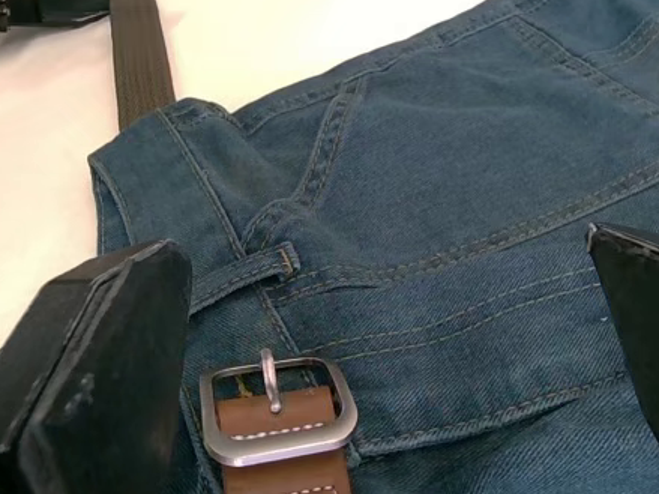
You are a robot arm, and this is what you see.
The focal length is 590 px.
Is the claim 'the buckle seen at (237, 451) is nearer the camera than the strap seen at (141, 68)' true?
1. yes
2. no

1. yes

Suppose one were moved onto the camera's line of sight to the other, both keeping their distances. Which of the strap seen at (141, 68) or the buckle seen at (237, 451) would be blocked?
1. the strap
2. the buckle

1. the strap

Cropping away the lower part of the picture bit by bit, which of the strap seen at (141, 68) or the buckle seen at (237, 451) is the last to remain?
1. the buckle
2. the strap

2. the strap

